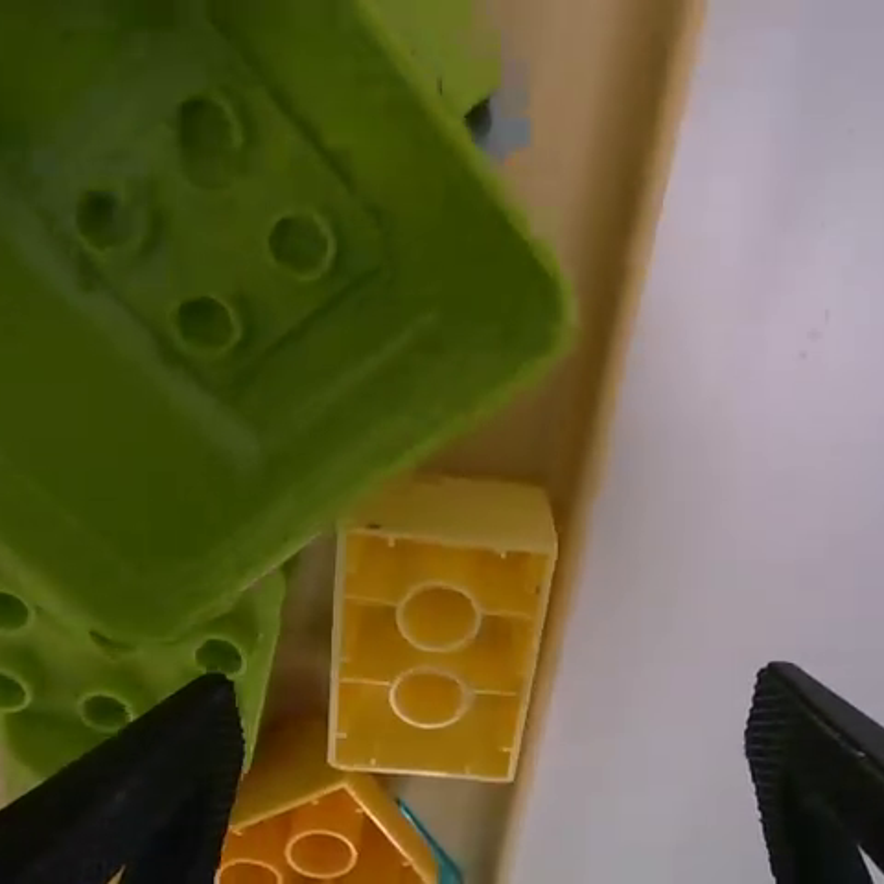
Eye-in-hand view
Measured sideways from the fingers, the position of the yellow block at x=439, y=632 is 0.8 centimeters to the left.
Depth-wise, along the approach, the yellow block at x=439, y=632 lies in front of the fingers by 2.2 centimeters.
